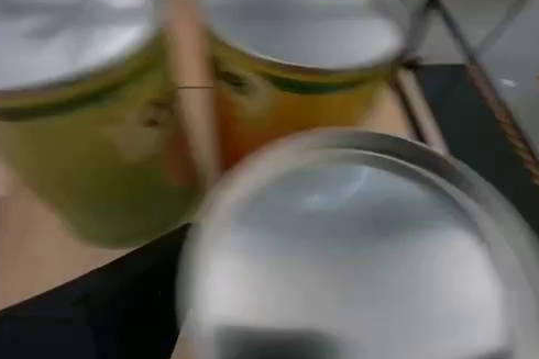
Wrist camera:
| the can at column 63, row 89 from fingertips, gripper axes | 6.6 centimetres left; 4.5 centimetres up; 1.1 centimetres back |
